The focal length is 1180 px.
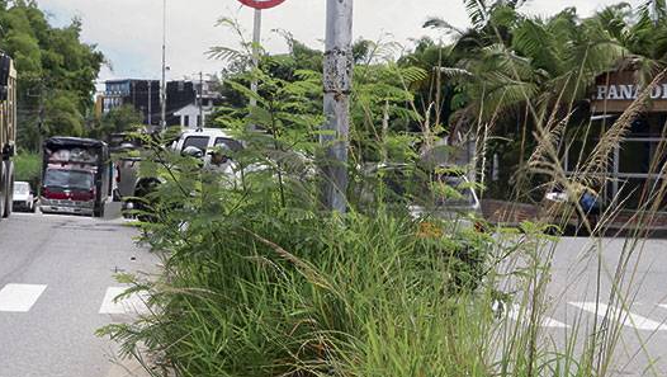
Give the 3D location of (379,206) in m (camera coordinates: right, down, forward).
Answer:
(0.22, 0.09, 5.68)

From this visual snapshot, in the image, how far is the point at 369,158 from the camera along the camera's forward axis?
20.3ft

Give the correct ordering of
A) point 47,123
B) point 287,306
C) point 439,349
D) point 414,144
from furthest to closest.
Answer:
point 47,123, point 414,144, point 287,306, point 439,349

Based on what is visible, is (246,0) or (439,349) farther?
(246,0)

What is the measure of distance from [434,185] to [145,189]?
84.2 inches

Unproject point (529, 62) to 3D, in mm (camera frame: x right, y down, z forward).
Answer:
(4858, -3114, 29353)

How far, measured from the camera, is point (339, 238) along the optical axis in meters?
5.26

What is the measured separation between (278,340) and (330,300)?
10.5 inches

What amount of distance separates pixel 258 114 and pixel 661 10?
26532mm

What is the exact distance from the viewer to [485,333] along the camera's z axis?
13.4ft

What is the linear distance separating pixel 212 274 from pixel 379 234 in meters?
0.89

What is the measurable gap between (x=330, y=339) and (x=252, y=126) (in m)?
2.06

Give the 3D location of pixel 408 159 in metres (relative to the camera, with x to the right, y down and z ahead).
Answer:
(0.39, -0.15, 6.05)

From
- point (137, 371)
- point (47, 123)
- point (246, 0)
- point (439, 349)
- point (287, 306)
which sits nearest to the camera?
point (439, 349)

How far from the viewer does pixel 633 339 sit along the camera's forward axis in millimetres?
9942

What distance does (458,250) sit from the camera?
17.1 ft

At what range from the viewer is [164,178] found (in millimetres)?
6236

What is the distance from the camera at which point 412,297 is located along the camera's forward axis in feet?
15.2

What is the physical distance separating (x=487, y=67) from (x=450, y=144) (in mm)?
21280

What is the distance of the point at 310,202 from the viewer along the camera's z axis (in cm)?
578

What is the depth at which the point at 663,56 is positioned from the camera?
28716mm

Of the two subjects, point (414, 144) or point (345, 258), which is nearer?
point (345, 258)
